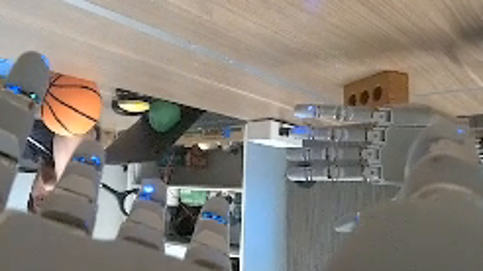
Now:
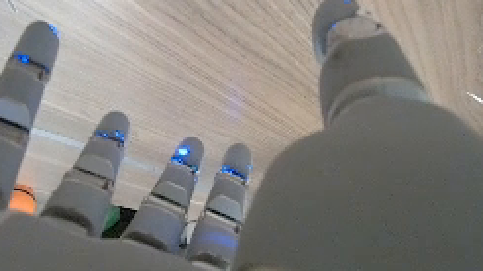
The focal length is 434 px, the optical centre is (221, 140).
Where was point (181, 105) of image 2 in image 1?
out of view
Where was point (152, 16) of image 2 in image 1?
out of view
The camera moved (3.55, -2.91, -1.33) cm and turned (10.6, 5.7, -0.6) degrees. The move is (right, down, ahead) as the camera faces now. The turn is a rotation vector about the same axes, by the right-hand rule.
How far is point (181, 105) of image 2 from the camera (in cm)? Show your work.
In image 1: out of view, so can't triangulate
Depth ≈ 38.3 cm
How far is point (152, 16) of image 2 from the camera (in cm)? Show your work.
In image 1: out of view, so can't triangulate
Depth ≈ 26.2 cm
